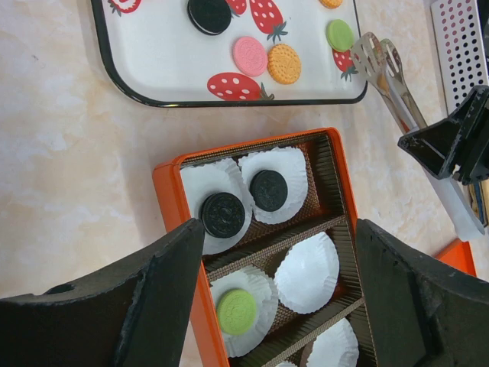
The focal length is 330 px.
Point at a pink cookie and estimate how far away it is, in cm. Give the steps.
Pixel: (249, 55)
Edge pixels: (240, 37), (259, 75)
Size in the image = sqrt((259 - 240)**2 + (75 - 37)**2) = 42 px
Real size ~ 4.6 cm
Depth = focal length * real size / size in the image = 330 * 4.6 / 42 = 36.1 cm
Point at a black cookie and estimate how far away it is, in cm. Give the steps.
Pixel: (269, 189)
Edge pixels: (261, 171), (277, 208)
Size in the image = sqrt((277 - 261)**2 + (208 - 171)**2) = 40 px
Real size ~ 4.5 cm
Depth = focal length * real size / size in the image = 330 * 4.5 / 40 = 37.1 cm
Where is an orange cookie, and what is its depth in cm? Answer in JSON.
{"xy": [285, 65], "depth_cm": 39.9}
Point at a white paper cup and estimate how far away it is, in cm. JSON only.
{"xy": [309, 267], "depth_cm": 40.3}
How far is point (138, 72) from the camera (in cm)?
30.4
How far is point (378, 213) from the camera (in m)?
0.505
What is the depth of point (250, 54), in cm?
37.7
